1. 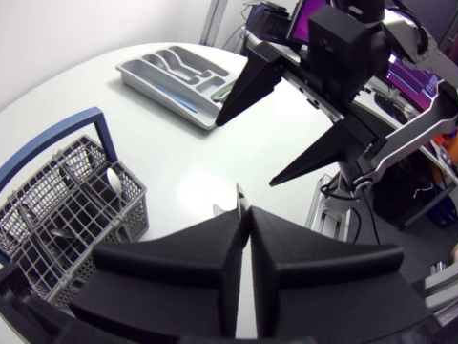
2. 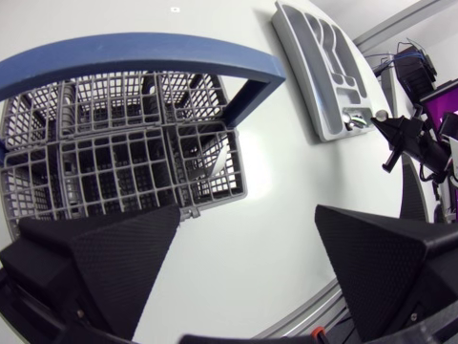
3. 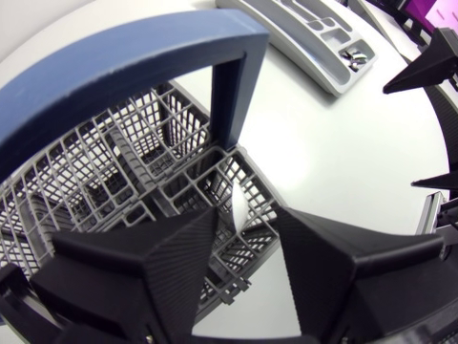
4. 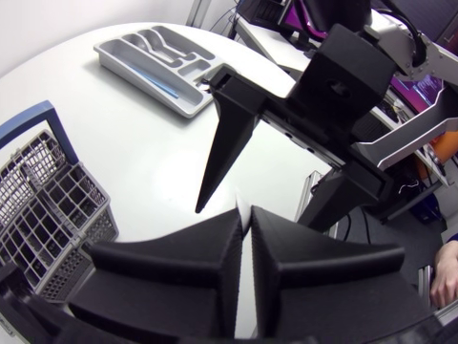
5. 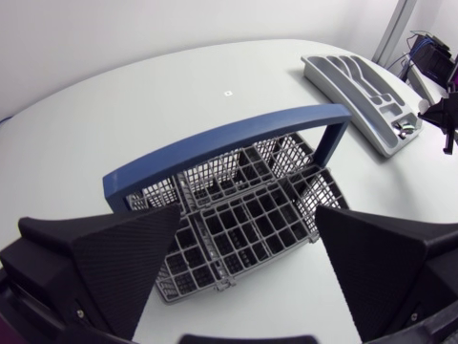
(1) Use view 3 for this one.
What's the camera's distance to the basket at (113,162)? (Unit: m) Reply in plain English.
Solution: The distance from the camera to the basket at (113,162) is 0.122 m.
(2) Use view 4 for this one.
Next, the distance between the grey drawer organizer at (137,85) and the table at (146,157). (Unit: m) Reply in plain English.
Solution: The estimated distance from the table at (146,157) to the grey drawer organizer at (137,85) is 0.202 m.
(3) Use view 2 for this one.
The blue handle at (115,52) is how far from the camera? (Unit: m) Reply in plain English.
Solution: Relative to the camera, the blue handle at (115,52) sits at a depth of 0.065 m.
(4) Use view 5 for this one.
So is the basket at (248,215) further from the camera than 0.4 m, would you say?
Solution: no
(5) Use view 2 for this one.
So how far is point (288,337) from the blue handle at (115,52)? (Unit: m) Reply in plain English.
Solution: In the real scene, point (288,337) and the blue handle at (115,52) are separated by 0.404 m, point to point.
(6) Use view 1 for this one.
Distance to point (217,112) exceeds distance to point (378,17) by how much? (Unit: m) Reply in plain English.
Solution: Taking point (378,17) as the reference, point (217,112) is farther away by 0.423 m.
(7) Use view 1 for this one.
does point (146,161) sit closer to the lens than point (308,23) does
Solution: no
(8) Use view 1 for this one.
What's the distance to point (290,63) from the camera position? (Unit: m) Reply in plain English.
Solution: Along the camera's viewing axis, point (290,63) is 0.178 m out.
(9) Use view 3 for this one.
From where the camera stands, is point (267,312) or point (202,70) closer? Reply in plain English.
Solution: Out of point (267,312) and point (202,70), closest to the camera is point (267,312).
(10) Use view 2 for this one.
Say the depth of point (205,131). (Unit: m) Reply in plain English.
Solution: Point (205,131) sits 0.194 m from the camera.
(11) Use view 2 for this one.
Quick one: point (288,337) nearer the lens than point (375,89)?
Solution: yes
